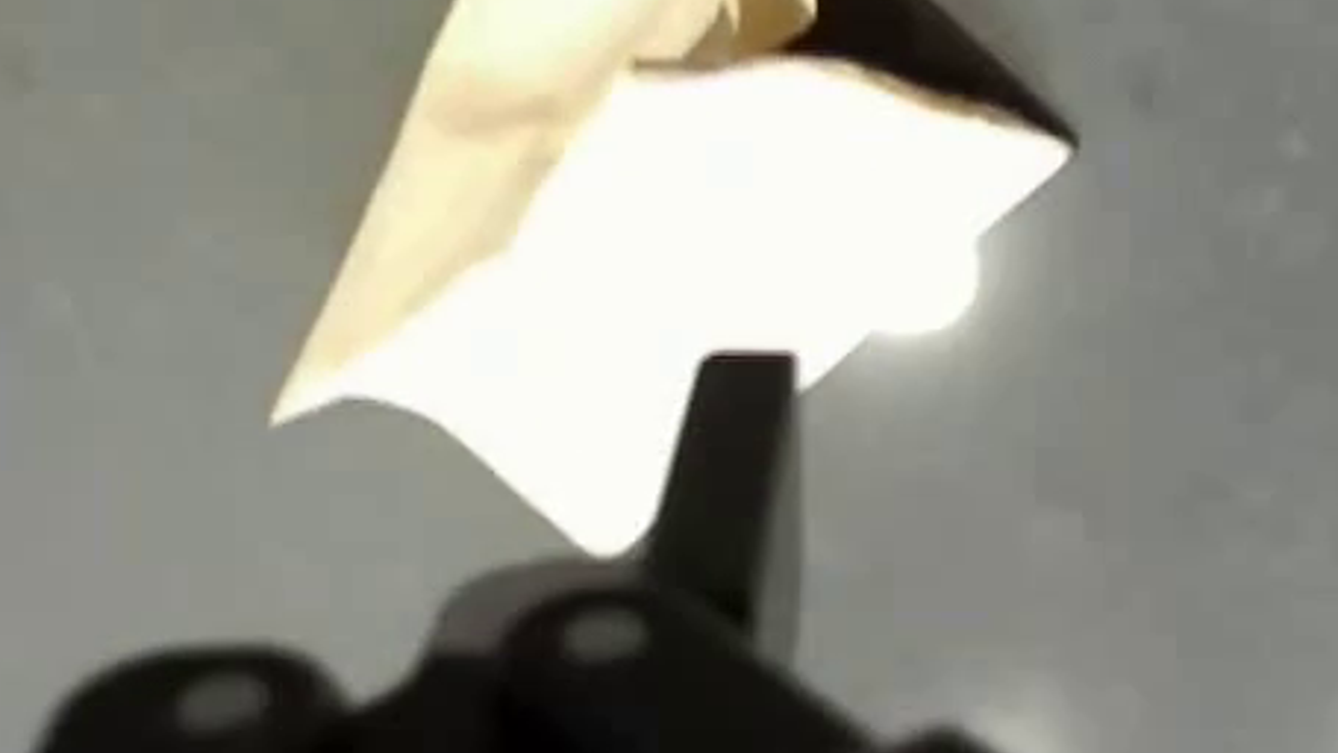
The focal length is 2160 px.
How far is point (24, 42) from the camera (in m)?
0.45
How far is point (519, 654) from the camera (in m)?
0.11
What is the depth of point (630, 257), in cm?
37.2
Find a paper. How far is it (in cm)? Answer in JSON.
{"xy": [669, 192], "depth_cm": 35.5}
